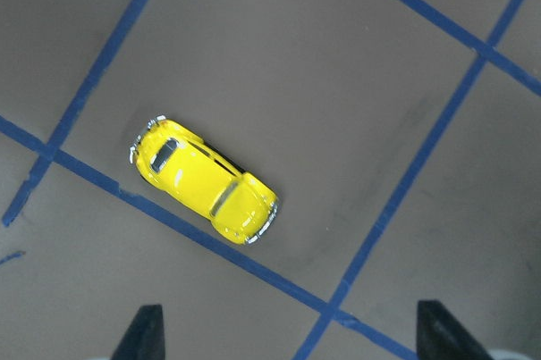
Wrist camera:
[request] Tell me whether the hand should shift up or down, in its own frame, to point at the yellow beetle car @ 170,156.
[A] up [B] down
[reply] [A]
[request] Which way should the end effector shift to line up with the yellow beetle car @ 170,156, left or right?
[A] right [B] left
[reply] [B]
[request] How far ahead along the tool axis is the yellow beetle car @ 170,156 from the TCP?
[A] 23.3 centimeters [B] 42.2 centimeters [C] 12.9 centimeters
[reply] [C]
